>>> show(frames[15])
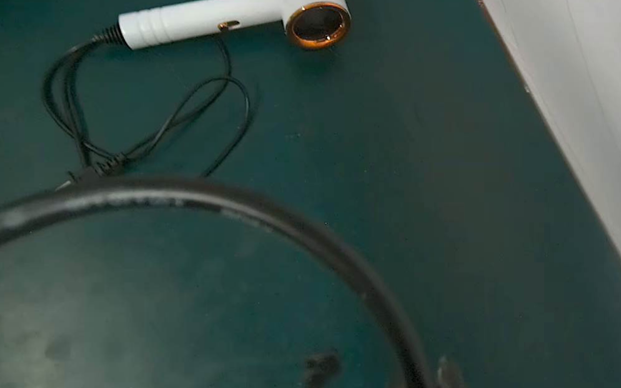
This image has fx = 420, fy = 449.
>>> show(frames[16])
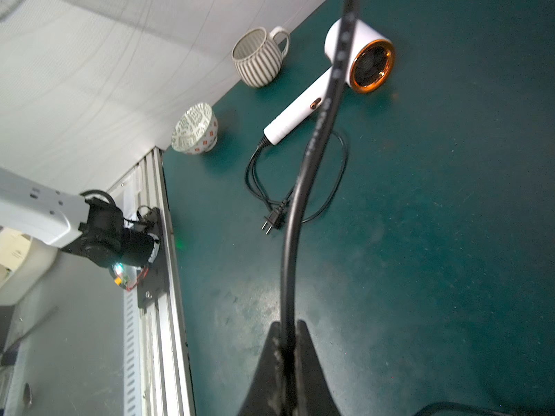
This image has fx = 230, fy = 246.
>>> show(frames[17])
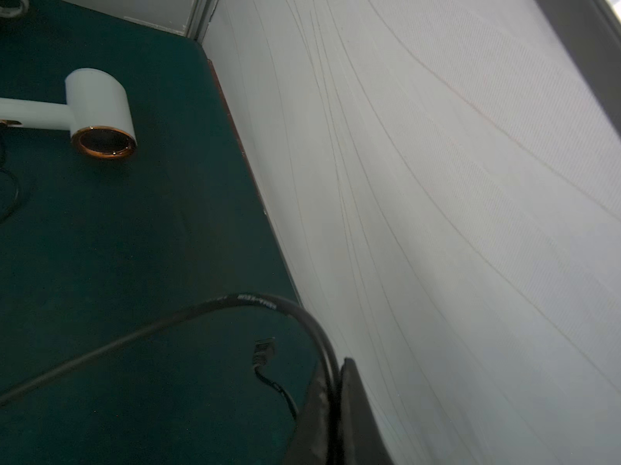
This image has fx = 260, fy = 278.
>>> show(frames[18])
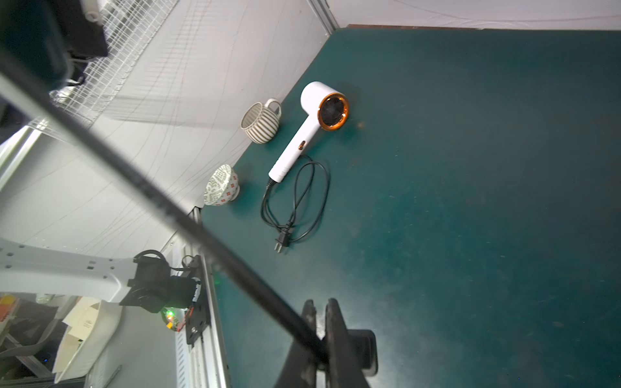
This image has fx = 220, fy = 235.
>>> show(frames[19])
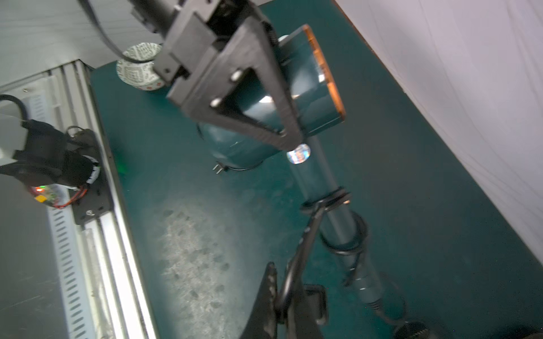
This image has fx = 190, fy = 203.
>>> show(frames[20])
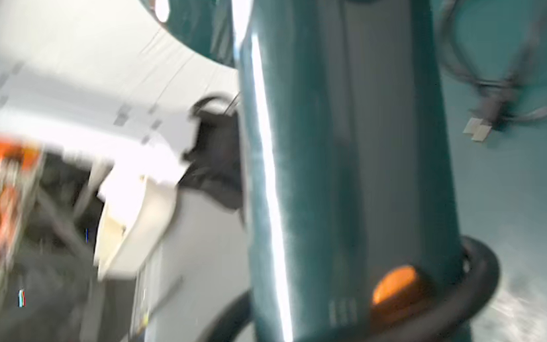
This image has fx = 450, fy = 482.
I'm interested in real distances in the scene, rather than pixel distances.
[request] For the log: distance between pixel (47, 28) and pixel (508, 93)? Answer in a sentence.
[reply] Between pixel (47, 28) and pixel (508, 93), the distance is 70.1cm.
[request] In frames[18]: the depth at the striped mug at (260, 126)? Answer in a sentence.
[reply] The distance from the camera to the striped mug at (260, 126) is 62.1cm.
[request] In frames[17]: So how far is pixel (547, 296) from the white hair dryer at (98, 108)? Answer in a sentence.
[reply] distance from pixel (547, 296) to the white hair dryer at (98, 108) is roughly 66.2cm
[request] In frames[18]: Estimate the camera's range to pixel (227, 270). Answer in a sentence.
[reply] The estimated depth of pixel (227, 270) from the camera is 6.9cm.
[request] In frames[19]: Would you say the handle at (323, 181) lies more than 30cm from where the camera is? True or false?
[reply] False.
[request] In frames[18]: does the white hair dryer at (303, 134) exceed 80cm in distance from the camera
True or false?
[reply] False.
